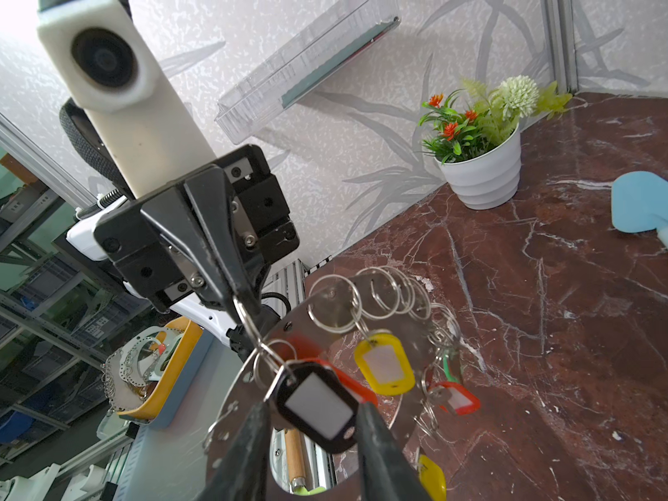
Query: How far do you reckon point (384, 439) is from point (418, 213) in centimetres?
Result: 61.1
Query: How far away from the viewer does point (444, 231) sit in centimetres?
Result: 57.0
Query: distance from camera to point (264, 251) in centimetres?
Result: 18.1
Query: am i right that point (384, 439) is further from camera than point (319, 462)
Answer yes or no.
Result: no
Query: How far is point (55, 187) located from point (577, 377) in centimetres?
Result: 94.0
Query: distance camera point (418, 213)
Use centimetres.
Result: 64.7
Query: What's the range from the camera to point (55, 187) in centimetres?
Result: 56.9
